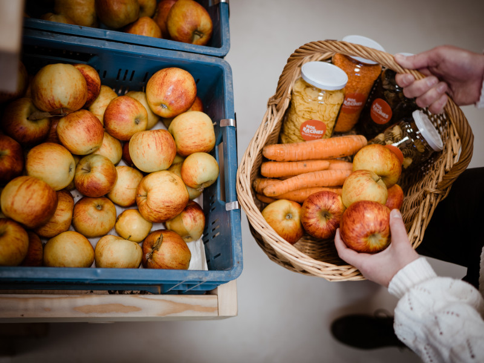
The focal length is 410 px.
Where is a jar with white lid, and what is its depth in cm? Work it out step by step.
Location: (314, 103)
Edge pixels: (295, 142), (331, 64)
Apparent span = √((331 − 295)² + (142 − 64)²) = 86 px
Physical span ≈ 13.0 cm
Distance = focal length × physical span ÷ apparent span = 410 × 13.0 ÷ 86 = 62.0 cm
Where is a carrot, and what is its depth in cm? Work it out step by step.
Location: (316, 148)
Edge pixels: (263, 154), (366, 143)
Apparent span = √((366 − 263)² + (154 − 143)²) = 104 px
Physical span ≈ 16.5 cm
Distance = focal length × physical span ÷ apparent span = 410 × 16.5 ÷ 104 = 65.0 cm
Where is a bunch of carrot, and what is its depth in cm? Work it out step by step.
Location: (305, 167)
Edge pixels: (253, 187), (366, 143)
Apparent span = √((366 − 253)² + (187 − 143)²) = 121 px
Physical span ≈ 19.1 cm
Distance = focal length × physical span ÷ apparent span = 410 × 19.1 ÷ 121 = 64.7 cm
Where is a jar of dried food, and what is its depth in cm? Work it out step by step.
Location: (356, 82)
Edge pixels: (346, 132), (363, 36)
Apparent span = √((363 − 346)² + (132 − 36)²) = 97 px
Physical span ≈ 15.6 cm
Distance = focal length × physical span ÷ apparent span = 410 × 15.6 ÷ 97 = 65.9 cm
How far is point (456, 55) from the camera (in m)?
0.56
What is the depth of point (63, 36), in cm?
55.6
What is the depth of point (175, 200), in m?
0.57
